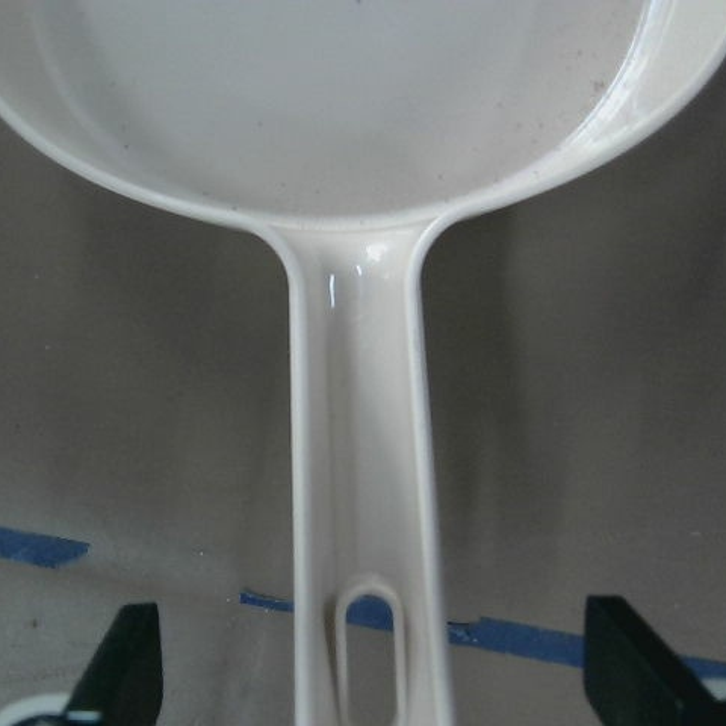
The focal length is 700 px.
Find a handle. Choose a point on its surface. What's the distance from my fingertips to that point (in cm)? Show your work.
Where the fingertips would meet: pixel (366, 618), depth ~ 16.0 cm
Handle: pixel (366, 530), depth ~ 14.2 cm
Ahead = object depth - fingertip depth = 14.2 - 16.0 = -1.8 cm
Right of the fingertips ~ -0.1 cm
Down from the fingertips ~ -2.4 cm
Distance = sqrt(ahead**2 + right**2 + down**2) = sqrt((-1.8)**2 + (-0.1)**2 + (-2.4)**2) = 3.0 cm
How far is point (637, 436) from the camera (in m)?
0.216
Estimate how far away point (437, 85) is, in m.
0.215
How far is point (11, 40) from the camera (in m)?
0.203
